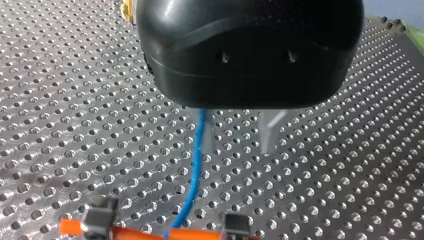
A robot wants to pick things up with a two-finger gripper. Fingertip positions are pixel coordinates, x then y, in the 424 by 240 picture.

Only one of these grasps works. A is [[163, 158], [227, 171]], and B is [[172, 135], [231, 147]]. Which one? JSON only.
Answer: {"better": "B", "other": "misses"}

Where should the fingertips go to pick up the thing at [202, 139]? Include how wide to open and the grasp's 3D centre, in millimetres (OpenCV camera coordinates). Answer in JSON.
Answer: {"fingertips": [[183, 140], [220, 147]], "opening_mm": 33, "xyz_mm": [-11, 15, 267]}

